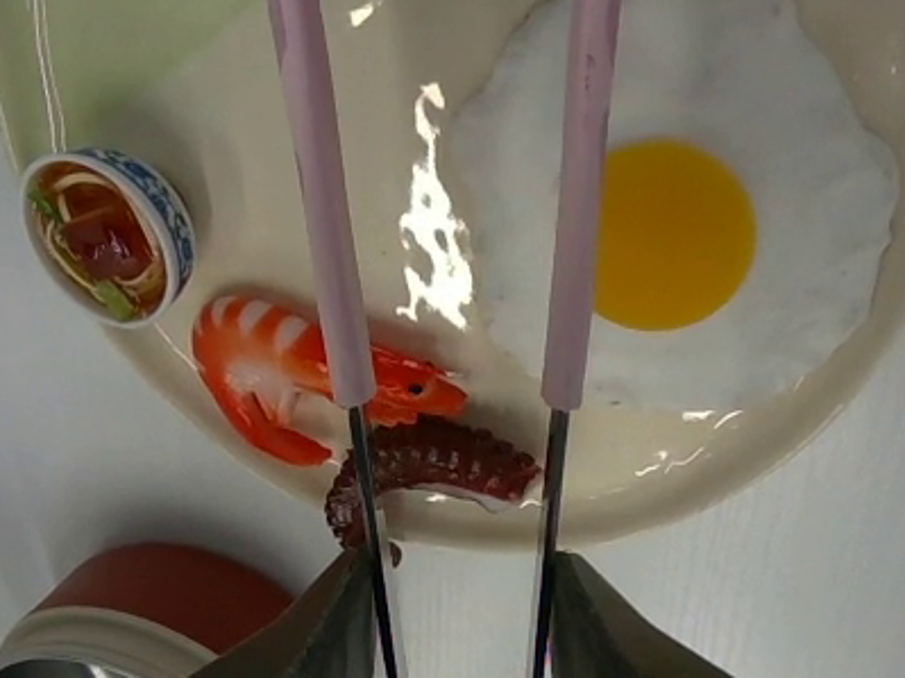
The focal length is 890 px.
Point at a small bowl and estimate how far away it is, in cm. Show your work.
Position in the image: (153, 198)
Endpoints: (38, 159), (176, 297)
Span in pixels = sqrt((176 - 38)^2 + (297 - 159)^2) = 195 px
True span ≈ 4.1 cm
Depth = focal length * true span / span in pixels = 890 * 4.1 / 195 = 18.7 cm
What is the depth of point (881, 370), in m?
0.194
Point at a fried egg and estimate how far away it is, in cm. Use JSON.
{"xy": [747, 207], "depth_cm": 17.0}
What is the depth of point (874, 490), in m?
0.212
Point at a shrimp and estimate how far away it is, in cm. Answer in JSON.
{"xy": [259, 354], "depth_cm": 21.6}
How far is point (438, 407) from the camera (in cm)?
21.1
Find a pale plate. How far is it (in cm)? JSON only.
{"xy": [128, 39], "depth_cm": 19.6}
